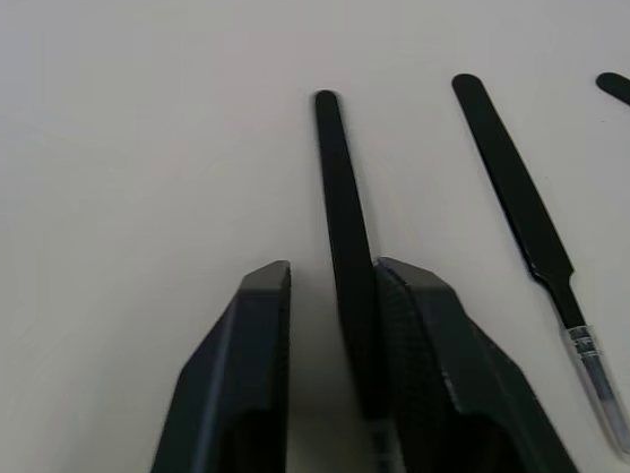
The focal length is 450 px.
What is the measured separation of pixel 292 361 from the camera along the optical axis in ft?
0.300

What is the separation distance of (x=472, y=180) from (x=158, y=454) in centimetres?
9.9

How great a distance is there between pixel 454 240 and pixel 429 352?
52mm

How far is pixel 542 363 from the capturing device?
9.4 centimetres

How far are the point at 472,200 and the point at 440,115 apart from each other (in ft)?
0.103

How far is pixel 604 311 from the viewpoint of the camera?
3.94 inches

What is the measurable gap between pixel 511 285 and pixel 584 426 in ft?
0.101

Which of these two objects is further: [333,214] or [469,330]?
[333,214]

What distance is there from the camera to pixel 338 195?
11.4 cm

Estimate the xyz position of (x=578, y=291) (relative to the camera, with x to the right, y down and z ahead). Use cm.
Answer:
(5.9, 1.2, 10.3)

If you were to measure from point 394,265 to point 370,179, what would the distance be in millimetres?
35

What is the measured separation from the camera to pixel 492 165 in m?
0.121

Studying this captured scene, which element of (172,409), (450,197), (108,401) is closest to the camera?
(172,409)

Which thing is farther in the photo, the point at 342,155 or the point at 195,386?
the point at 342,155

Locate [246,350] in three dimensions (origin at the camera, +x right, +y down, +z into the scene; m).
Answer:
(-0.010, 0.017, 0.065)

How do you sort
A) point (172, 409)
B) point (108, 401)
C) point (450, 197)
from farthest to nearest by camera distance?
point (450, 197) > point (108, 401) > point (172, 409)

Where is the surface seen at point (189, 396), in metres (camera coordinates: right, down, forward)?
(-0.017, 0.022, 0.061)

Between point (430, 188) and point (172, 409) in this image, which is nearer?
point (172, 409)

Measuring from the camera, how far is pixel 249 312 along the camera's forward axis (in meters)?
0.071

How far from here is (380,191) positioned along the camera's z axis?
0.118 metres

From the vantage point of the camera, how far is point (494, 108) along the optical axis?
133 mm

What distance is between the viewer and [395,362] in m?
0.081
